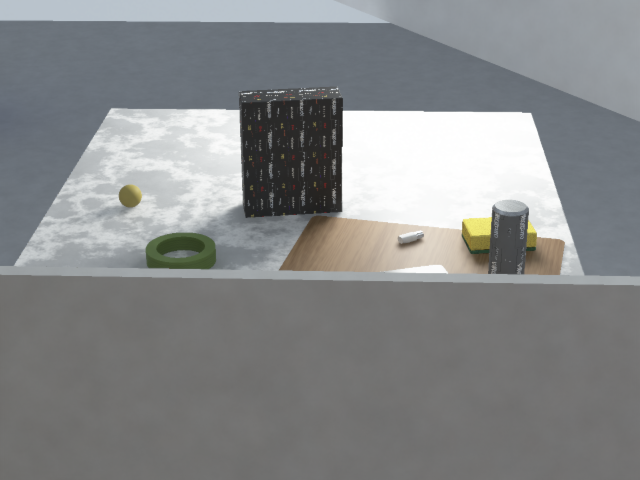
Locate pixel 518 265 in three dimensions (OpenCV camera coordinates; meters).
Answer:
(0.289, 0.037, 1.749)

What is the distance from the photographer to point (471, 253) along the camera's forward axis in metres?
1.89

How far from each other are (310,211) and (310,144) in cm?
12.1

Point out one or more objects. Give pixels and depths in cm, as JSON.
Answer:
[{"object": "box", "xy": [291, 151], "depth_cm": 198.8}]

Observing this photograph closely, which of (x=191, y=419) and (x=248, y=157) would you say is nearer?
(x=191, y=419)

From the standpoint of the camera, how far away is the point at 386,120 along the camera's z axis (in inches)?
96.92

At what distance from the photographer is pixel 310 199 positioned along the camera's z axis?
203.0 centimetres

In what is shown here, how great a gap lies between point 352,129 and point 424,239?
1.740 ft

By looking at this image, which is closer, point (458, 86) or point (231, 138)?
point (231, 138)

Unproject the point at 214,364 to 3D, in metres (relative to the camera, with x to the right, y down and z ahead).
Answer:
(-0.113, 0.133, 1.281)

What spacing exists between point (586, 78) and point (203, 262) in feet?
11.88

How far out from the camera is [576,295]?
1.23 metres

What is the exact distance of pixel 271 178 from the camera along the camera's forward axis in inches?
78.90

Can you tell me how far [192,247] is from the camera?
6.274 feet

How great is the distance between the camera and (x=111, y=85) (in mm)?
5395

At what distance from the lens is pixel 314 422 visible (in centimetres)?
130.7

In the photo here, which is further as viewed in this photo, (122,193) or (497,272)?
(122,193)

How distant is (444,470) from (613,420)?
7.53 inches
